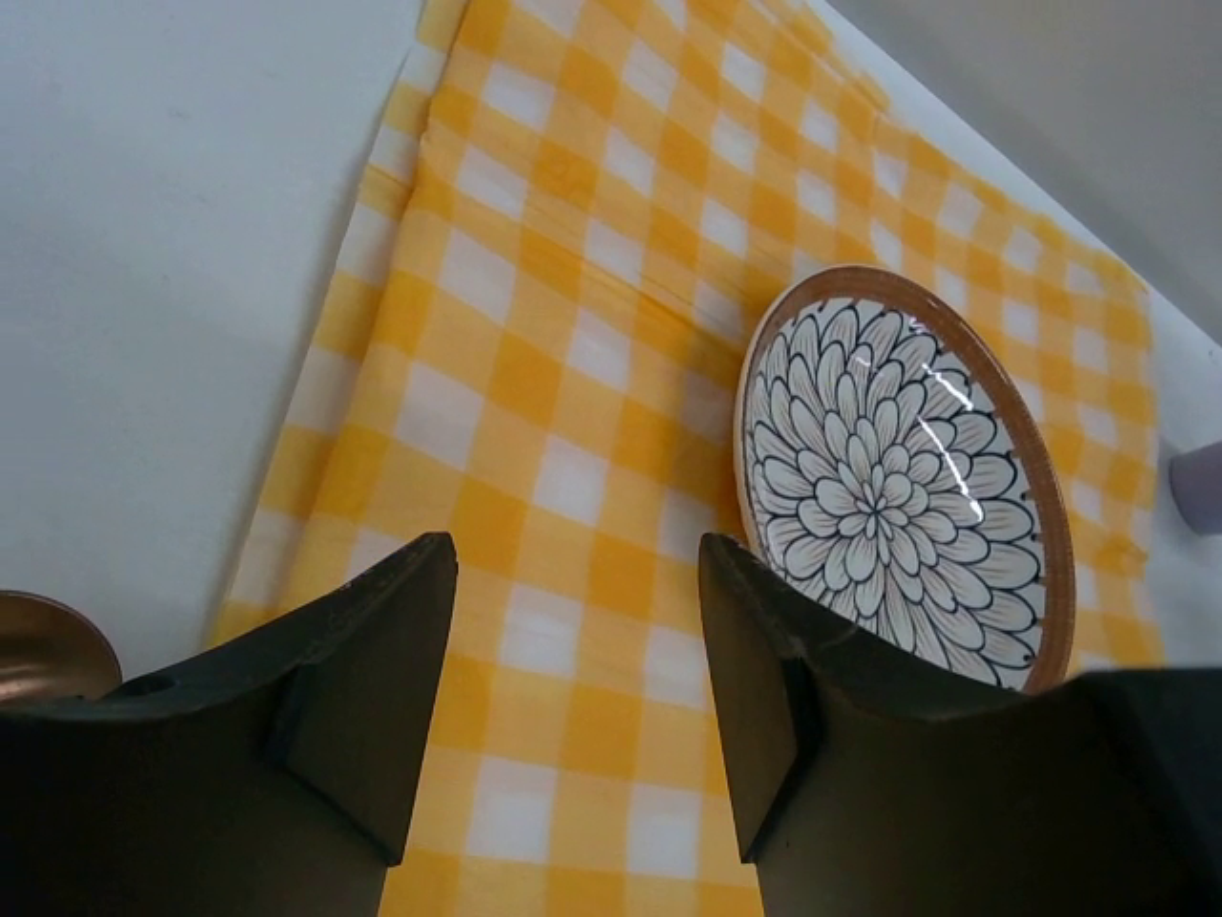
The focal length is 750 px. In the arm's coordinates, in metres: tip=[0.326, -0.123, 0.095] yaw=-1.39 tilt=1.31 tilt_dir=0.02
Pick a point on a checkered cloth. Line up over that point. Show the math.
Checkered cloth: pixel (638, 163)
Where the gripper would land: (445, 617)
Gap right in the picture: about 0.063 m
Gap up in the picture: about 0.190 m
Picture right, in the arm's axes = (cos(yaw), sin(yaw)) = (cos(-1.39), sin(-1.39)) = (0.180, -0.984)
Picture up, in the arm's axes = (-sin(yaw), cos(yaw)) = (0.984, 0.180)
Move = gap right * picture right + gap up * picture up = 0.063 * (0.180, -0.984) + 0.190 * (0.984, 0.180) = (0.198, -0.028) m
New position = tip + move = (0.326, -0.123) + (0.198, -0.028) = (0.524, -0.151) m
Length of the move = sqrt(0.198^2 + (-0.028)^2) = 0.200 m
Lined up already (within 0.02 m)? 0.200 >= 0.02, so no
